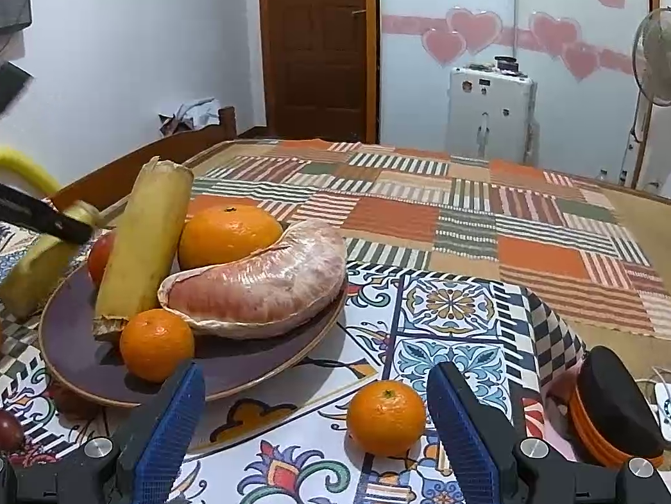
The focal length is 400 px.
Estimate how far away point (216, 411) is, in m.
0.184
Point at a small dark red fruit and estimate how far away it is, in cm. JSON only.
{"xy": [4, 428], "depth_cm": 14.5}
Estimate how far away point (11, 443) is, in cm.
14.4
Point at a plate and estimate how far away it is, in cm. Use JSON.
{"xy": [248, 372], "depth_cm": 17.8}
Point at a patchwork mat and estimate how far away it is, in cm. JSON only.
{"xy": [453, 212], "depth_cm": 82.6}
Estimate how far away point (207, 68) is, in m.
2.172
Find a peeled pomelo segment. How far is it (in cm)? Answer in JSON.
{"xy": [261, 282], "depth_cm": 20.3}
